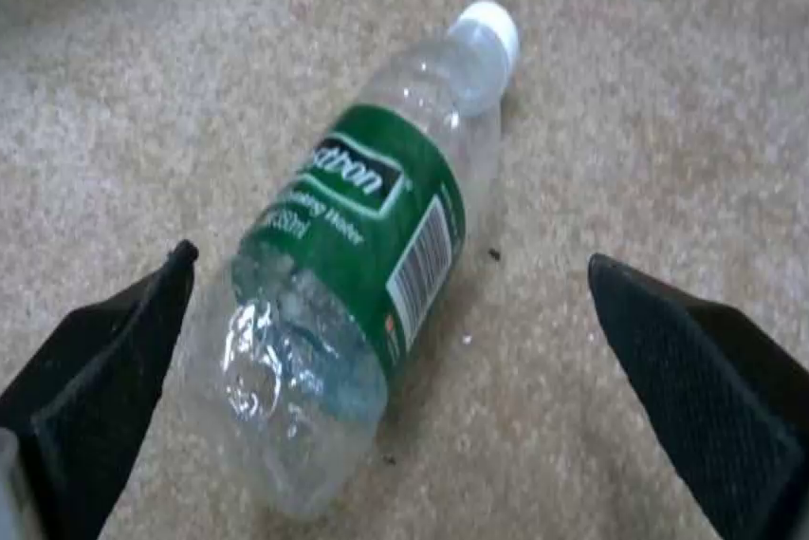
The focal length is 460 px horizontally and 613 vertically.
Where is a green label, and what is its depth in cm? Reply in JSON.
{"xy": [369, 216], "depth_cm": 13.7}
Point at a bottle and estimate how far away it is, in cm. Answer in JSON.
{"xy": [300, 332], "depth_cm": 12.6}
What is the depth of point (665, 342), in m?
0.093
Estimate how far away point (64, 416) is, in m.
0.072
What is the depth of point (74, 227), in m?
0.212
